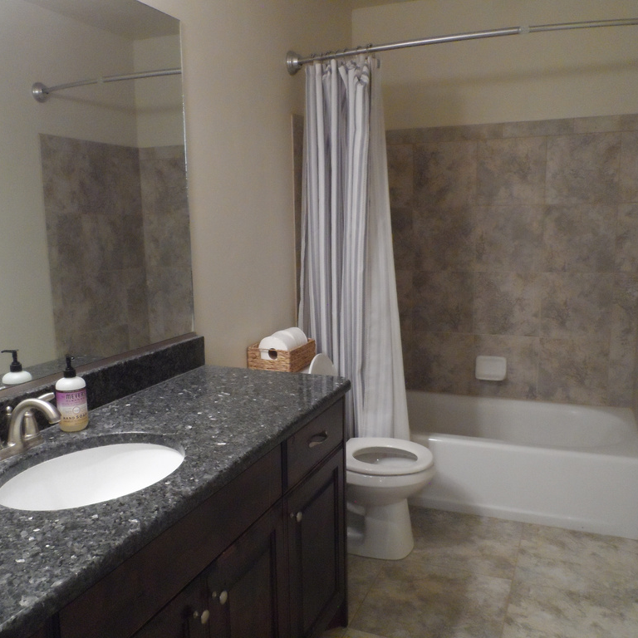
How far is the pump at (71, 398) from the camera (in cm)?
143.0
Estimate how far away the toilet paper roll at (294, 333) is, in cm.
244.5
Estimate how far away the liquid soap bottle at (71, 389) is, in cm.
143.0
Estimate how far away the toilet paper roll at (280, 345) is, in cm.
235.4
